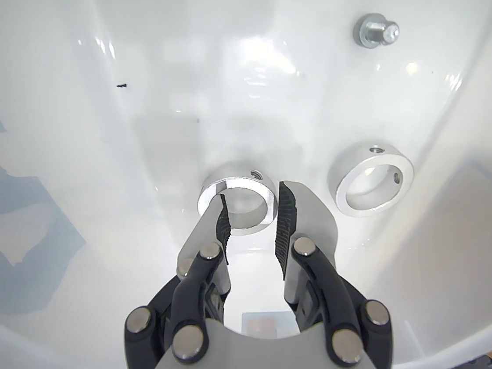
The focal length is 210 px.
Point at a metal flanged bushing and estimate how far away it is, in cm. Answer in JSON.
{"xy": [369, 177], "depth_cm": 14.3}
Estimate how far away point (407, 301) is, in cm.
15.7
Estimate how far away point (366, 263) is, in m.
0.22
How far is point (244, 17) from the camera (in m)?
0.08
